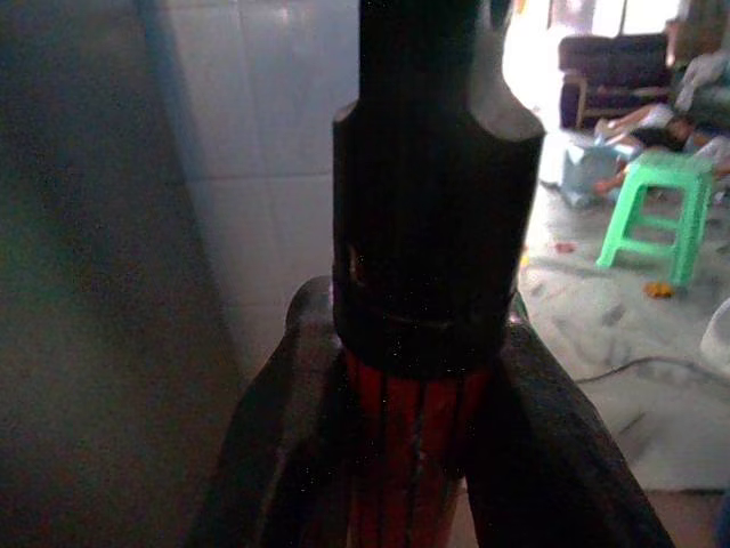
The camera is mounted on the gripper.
Is the spot at pixel [276, 409] at a shallower depth than the spot at pixel [227, 70]? Yes or no? yes
Distance, the spot at pixel [227, 70] to the spot at pixel [379, 517], in inches? Just the number. 26.8
How far does the spot at pixel [379, 517] lie from the point of view of this shot, in inches? Just the number. 3.2
Give me the direct distance from the spot at pixel [251, 40] to the spot at pixel [211, 106]. Answer in inches. Just the number. 4.4
Tell me if the spot at pixel [335, 377] is nearer to the camera than 2 inches. Yes or no? no
For the log: distance between the spot at pixel [276, 409] and the spot at pixel [275, 179], in inches? Just the number. 27.3
Estimate depth: the spot at pixel [275, 179]. Answer in inches. Just the number. 28.5
